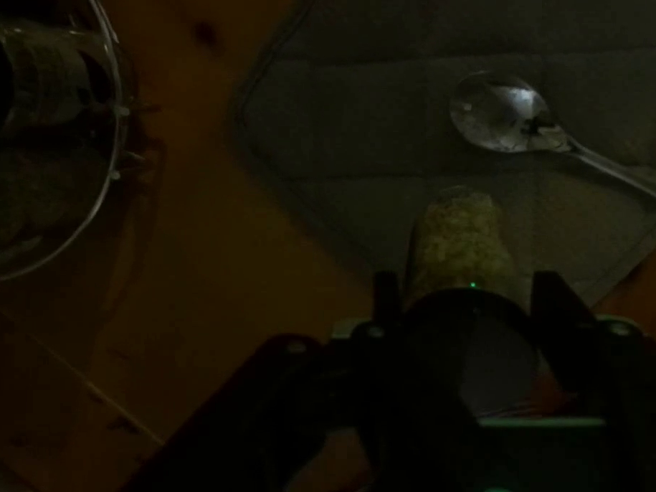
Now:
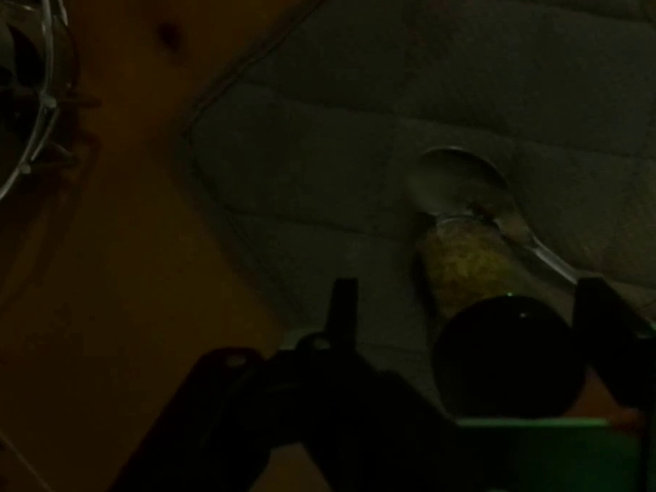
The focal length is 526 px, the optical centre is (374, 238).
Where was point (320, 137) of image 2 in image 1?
[359, 94]
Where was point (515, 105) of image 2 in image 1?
[534, 22]
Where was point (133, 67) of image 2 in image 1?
[180, 69]
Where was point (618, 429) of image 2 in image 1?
on the gripper
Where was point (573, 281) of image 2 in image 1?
[622, 178]
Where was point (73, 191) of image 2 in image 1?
[151, 193]
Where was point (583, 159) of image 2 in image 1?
[610, 59]
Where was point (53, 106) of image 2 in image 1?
[127, 114]
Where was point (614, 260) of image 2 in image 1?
out of view
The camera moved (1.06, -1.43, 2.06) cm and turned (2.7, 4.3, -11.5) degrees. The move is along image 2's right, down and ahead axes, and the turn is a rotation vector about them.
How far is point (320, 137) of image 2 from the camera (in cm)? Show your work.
Match in image 1: (359, 94)
Lens distortion: small
Corrected for the turn = (359, 94) rotated by (-2.7, -4.3, 11.5) degrees = (346, 116)
Disparity in x = 346 − 320 = 26 px
Pixels from centre = 346 − 374 = -28 px
Depth = (focal length × move right − pixels from centre × move ahead) ÷ disparity = (526 × 1.06 − (-28) × 2.06) ÷ 26 = (557.56 − (-57.68)) ÷ 26 = 615.24 ÷ 26 = 23.7 cm
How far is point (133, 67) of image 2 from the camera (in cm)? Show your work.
Match in image 1: (180, 69)
Lens distortion: small
Corrected for the turn = (180, 69) rotated by (-2.7, -4.3, 11.5) degrees = (174, 52)
Disparity in x = 174 − 133 = 41 px
Pixels from centre = 174 − 374 = -200 px
Depth = (focal length × move right − pixels from centre × move ahead) ÷ disparity = (526 × 1.06 − (-200) × 2.06) ÷ 41 = (557.56 − (-412)) ÷ 41 = 969.56 ÷ 41 = 23.6 cm
